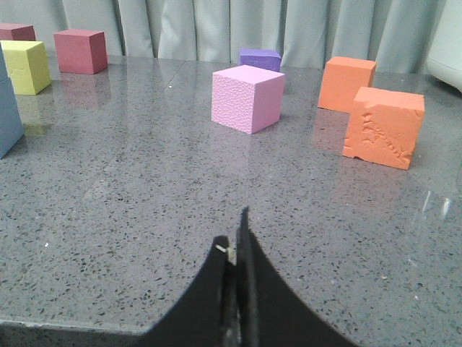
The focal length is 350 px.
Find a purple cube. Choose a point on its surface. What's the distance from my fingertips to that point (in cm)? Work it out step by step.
Where the fingertips would meet: at (237, 262), depth ≈ 11.7 cm
Purple cube: at (267, 59), depth ≈ 51.2 cm
Forward = object depth − fingertip depth = 51.2 − 11.7 = 39.5 cm
Right of the fingertips ≈ 5.3 cm
Down from the fingertips ≈ -18.3 cm
Distance = √(forward² + right² + down²) = √(39.5² + 5.3² + (-18.3)²) = 43.9 cm
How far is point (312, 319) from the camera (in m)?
0.069
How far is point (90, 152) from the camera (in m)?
0.344
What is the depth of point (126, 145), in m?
0.361
